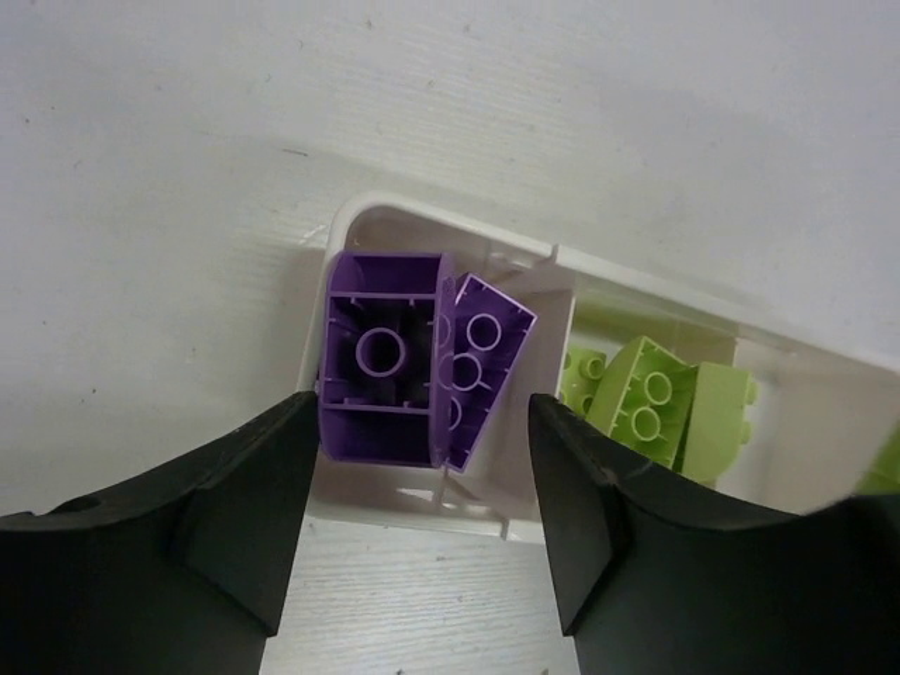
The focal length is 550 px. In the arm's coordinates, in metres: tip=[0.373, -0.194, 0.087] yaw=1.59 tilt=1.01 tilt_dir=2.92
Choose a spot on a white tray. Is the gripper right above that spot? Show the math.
White tray: at (823, 414)
Spot straight below the gripper: (424, 404)
Offset right in the image ≈ 0.232 m
Offset up in the image ≈ -0.010 m
Image right, in the arm's axes = (cos(yaw), sin(yaw)) = (cos(1.59), sin(1.59)) = (-0.019, 1.000)
Image up, in the arm's axes = (-sin(yaw), cos(yaw)) = (-1.000, -0.019)
Move = offset right × image right + offset up × image up = 0.232 × (-0.019, 1.000) + (-0.010) × (-1.000, -0.019) = (0.006, 0.232) m
Goal = tip + move = (0.373, -0.194) + (0.006, 0.232) = (0.379, 0.038) m
Distance to move = √(0.006² + 0.232²) = 0.232 m
Lined up (within 0.02 m)? 0.232 ≥ 0.02, so no
